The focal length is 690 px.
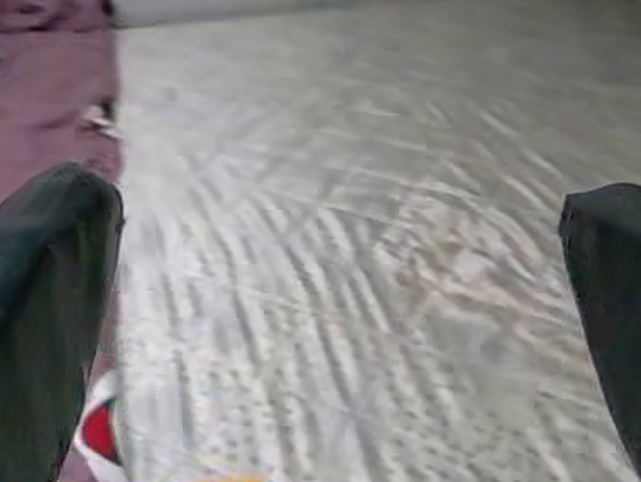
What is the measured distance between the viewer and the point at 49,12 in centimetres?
122.8

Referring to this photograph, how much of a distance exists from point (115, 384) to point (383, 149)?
20.00 inches

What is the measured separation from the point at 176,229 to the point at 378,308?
260 mm

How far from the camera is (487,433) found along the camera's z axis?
0.582 m

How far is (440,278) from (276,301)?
0.175 metres

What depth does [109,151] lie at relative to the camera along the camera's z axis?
92.5cm

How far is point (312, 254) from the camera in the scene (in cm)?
76.6

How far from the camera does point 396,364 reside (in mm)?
639

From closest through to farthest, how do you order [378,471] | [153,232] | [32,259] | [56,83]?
[32,259] → [378,471] → [153,232] → [56,83]

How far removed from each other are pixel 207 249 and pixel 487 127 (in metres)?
0.480

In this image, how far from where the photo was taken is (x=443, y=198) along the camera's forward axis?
0.858 meters

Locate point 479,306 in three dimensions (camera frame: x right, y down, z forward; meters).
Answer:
(0.158, 0.064, 0.705)

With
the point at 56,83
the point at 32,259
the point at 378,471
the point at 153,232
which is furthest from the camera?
the point at 56,83

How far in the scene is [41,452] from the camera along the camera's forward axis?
7.5 cm

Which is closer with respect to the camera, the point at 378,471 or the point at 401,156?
the point at 378,471

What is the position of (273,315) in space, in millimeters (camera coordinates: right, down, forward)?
(-47, 72, 686)

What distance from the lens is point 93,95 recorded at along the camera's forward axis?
1043 millimetres

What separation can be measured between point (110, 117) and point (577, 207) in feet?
3.290

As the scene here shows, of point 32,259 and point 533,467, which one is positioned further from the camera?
point 533,467

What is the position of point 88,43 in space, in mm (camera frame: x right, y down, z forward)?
(-420, -358, 1203)

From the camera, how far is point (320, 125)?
3.309 ft

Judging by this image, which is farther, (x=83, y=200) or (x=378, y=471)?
(x=378, y=471)

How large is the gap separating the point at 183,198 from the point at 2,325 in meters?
0.803
